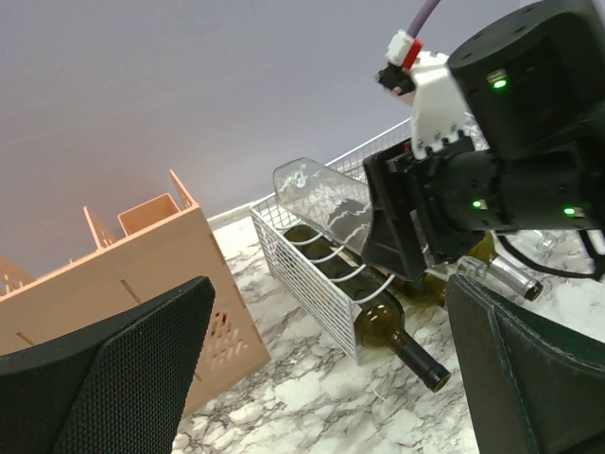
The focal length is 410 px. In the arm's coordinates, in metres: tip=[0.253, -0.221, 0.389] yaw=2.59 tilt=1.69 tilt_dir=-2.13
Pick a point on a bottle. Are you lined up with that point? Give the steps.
Bottle: pixel (379, 322)
Going straight down, the gripper lands: below the picture
Error right in the picture ≈ 0.026 m
Error up in the picture ≈ 0.187 m
Picture right, in the arm's axes = (cos(yaw), sin(yaw)) = (cos(2.59), sin(2.59)) = (-0.852, 0.524)
Picture up, in the arm's axes = (-sin(yaw), cos(yaw)) = (-0.524, -0.852)
Move = error right · picture right + error up · picture up = 0.026 · (-0.852, 0.524) + 0.187 · (-0.524, -0.852) = (-0.120, -0.146) m
Goal = tip + move = (0.253, -0.221) + (-0.120, -0.146) = (0.133, -0.367) m
Length of the move = √((-0.120)² + (-0.146)²) = 0.189 m
Lined up (within 0.02 m)? 0.189 ≥ 0.02, so no
